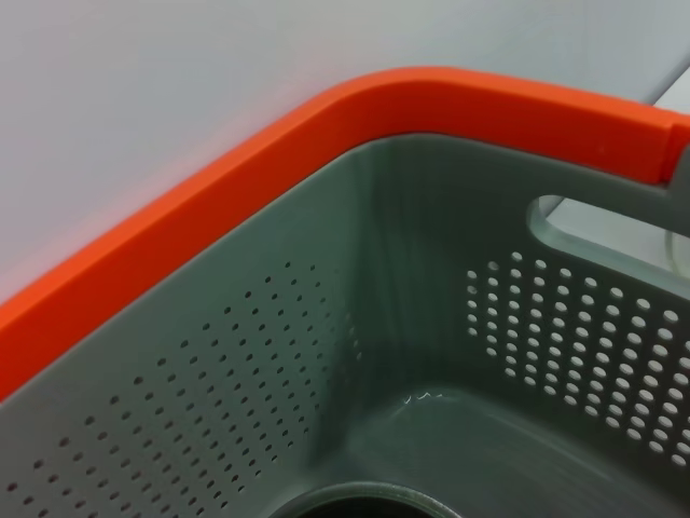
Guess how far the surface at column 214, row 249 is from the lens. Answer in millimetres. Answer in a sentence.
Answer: The distance from the camera to the surface at column 214, row 249 comes out to 232 mm.
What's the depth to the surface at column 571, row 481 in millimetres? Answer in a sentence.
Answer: The surface at column 571, row 481 is at a depth of 315 mm.
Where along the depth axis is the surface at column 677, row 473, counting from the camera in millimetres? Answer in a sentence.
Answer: The surface at column 677, row 473 lies at roughly 285 mm from the camera.
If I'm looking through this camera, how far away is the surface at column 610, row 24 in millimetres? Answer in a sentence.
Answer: The scene depth at the surface at column 610, row 24 is 405 mm.
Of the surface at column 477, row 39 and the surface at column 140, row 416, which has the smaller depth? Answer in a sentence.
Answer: In the depth comparison of the surface at column 477, row 39 and the surface at column 140, row 416, the closer one is the surface at column 140, row 416.
